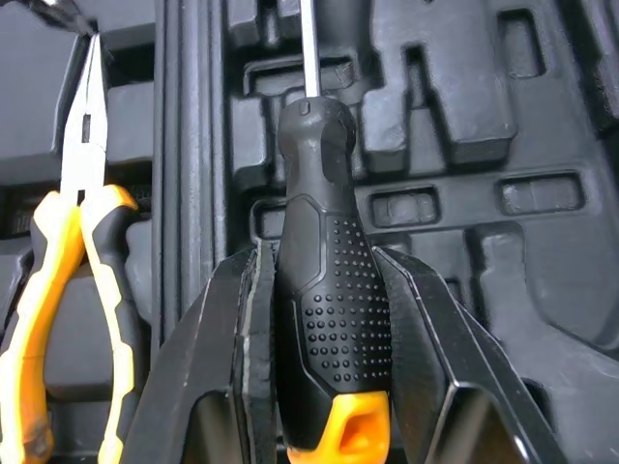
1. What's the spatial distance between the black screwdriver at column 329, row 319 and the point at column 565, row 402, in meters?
0.080 m
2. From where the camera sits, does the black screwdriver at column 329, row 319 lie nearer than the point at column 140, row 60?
yep
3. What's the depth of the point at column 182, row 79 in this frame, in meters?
0.131 m
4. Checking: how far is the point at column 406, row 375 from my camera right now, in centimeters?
6.7 cm
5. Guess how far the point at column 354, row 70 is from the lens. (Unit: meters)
0.141 m
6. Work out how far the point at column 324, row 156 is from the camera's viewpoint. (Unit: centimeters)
9.0 cm
